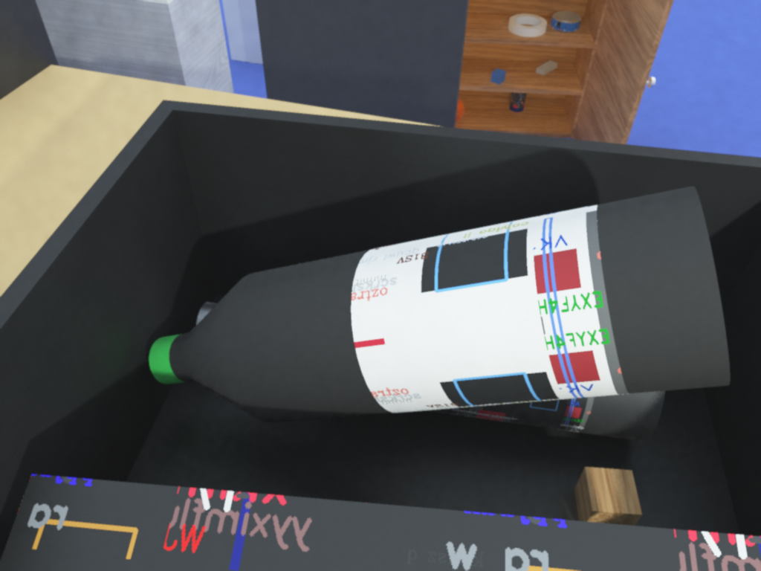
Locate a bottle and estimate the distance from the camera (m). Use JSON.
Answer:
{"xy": [472, 319], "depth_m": 0.277}

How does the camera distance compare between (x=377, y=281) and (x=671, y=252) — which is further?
(x=377, y=281)

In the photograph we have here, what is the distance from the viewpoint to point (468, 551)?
0.767 feet

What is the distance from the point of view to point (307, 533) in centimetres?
24.3

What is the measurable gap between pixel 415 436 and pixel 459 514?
0.612ft

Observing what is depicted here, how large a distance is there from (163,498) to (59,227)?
14.9 cm

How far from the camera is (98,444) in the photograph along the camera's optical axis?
361 mm

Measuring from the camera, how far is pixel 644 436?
39.4 cm

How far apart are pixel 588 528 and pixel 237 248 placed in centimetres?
32.9

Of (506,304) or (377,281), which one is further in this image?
(377,281)

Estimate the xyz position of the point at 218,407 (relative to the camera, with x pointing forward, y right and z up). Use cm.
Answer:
(44.1, -11.3, -8.5)

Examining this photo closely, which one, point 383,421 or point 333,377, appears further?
point 383,421

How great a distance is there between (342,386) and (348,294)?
0.046m

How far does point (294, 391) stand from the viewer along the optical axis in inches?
12.67

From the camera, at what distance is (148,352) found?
40.9cm

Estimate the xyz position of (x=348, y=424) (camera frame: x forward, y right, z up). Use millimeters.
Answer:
(432, -22, -95)

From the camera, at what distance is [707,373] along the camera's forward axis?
0.255 metres

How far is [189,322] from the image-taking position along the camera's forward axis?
0.469 m
